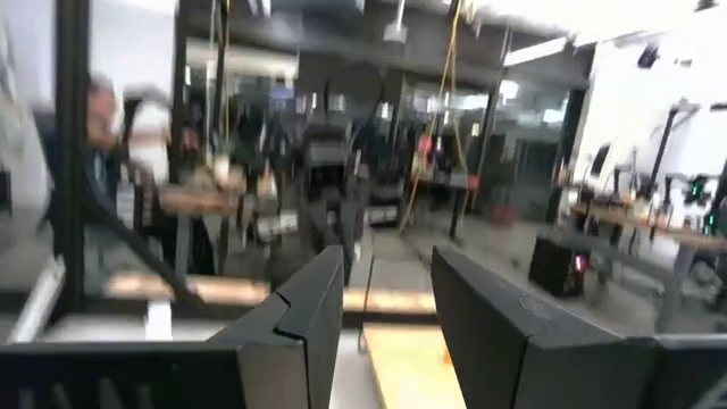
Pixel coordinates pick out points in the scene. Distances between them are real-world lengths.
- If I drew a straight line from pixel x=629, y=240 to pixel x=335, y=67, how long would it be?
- Straight line: 301.3 centimeters.
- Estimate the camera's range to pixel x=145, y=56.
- Looks like 300.9 centimeters.
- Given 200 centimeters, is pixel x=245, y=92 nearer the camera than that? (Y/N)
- N
